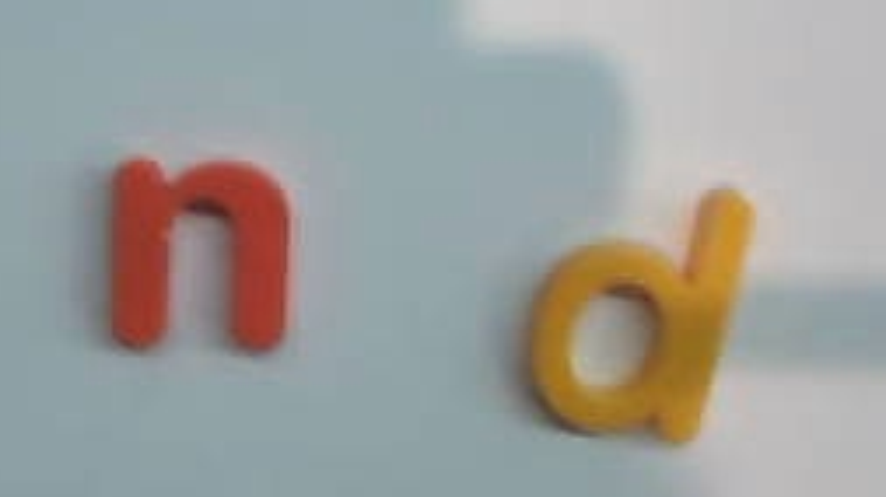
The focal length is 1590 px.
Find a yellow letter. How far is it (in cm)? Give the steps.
Location: (691, 306)
Opposite edges: (549, 282), (725, 329)
Span in pixels = √((725 - 549)² + (329 - 282)²) = 182 px
Real span ≈ 2.2 cm
Distance = focal length × real span / span in pixels = 1590 × 2.2 / 182 = 19.2 cm
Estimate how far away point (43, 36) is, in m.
0.19
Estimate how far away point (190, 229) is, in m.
0.20
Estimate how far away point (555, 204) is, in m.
0.20
